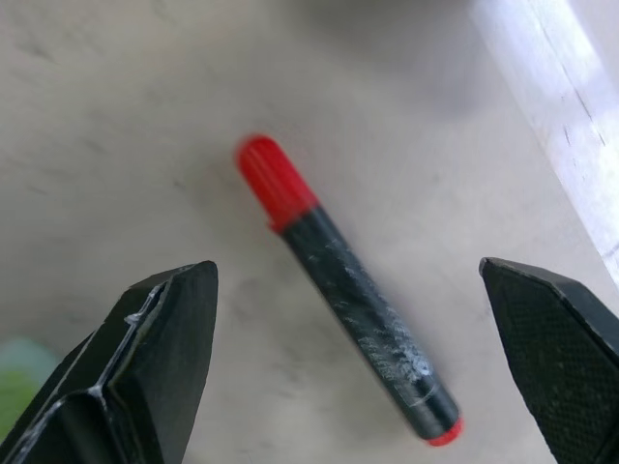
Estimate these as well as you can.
How far off is the red marker at (x=342, y=291) from whoever took this picture? Roughly is fine.

I'd say 12 cm.

So how long's the red marker at (x=342, y=291)? Roughly is fine.

Looks like 12 cm.

Does the red marker at (x=342, y=291) fit in 4 cm of space side to side?

yes

